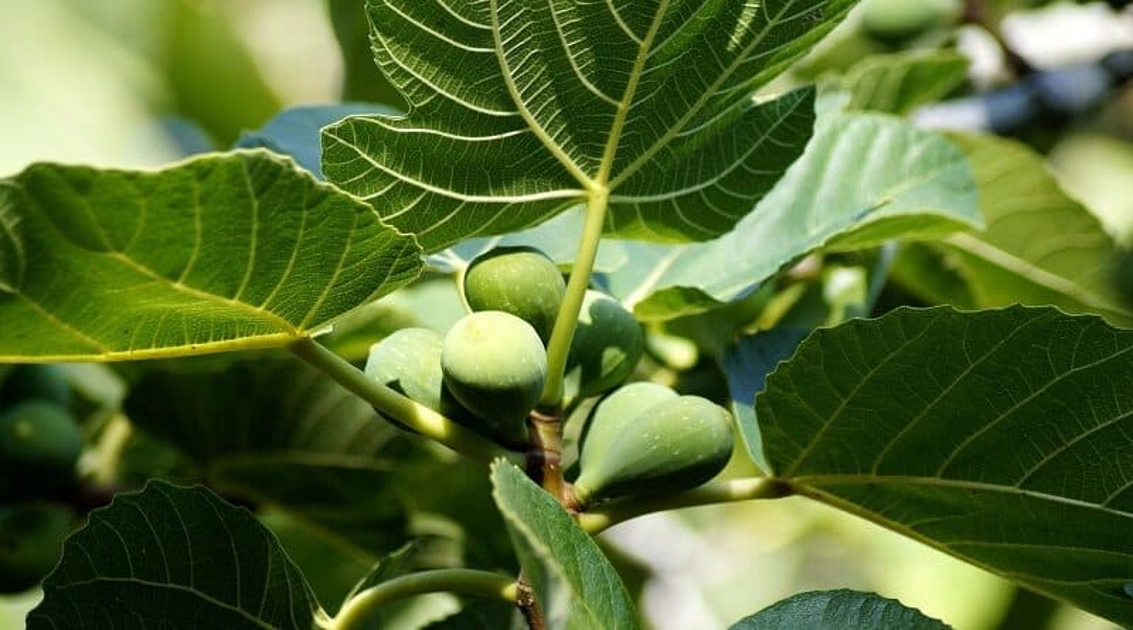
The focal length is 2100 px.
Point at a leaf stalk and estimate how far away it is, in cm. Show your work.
Position in the image: (684, 500)
Opposite edges: (579, 520), (789, 486)
Span in the image = √((789 - 579)² + (520 - 486)²) = 213 px
Physical span ≈ 5.9 cm
Depth = focal length · physical span / span in the image = 2100 · 5.9 / 213 = 58.2 cm
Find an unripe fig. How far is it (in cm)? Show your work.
Position in the image: (656, 452)
Opposite edges: (575, 482), (731, 425)
Span in the image = √((731 - 575)² + (482 - 425)²) = 166 px
Physical span ≈ 4.5 cm
Depth = focal length · physical span / span in the image = 2100 · 4.5 / 166 = 56.9 cm
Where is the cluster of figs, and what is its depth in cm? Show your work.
Position in the image: (595, 367)
Opposite edges: (400, 330), (725, 463)
Span in the image = √((725 - 400)² + (463 - 330)²) = 351 px
Physical span ≈ 9.5 cm
Depth = focal length · physical span / span in the image = 2100 · 9.5 / 351 = 56.8 cm
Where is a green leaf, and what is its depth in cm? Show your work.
Position in the image: (812, 215)
Opposite edges: (616, 295), (962, 153)
Span in the image = √((962 - 616)² + (295 - 153)²) = 374 px
Physical span ≈ 12.6 cm
Depth = focal length · physical span / span in the image = 2100 · 12.6 / 374 = 70.7 cm
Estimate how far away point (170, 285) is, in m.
0.53
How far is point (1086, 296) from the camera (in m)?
0.92
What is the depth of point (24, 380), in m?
0.81
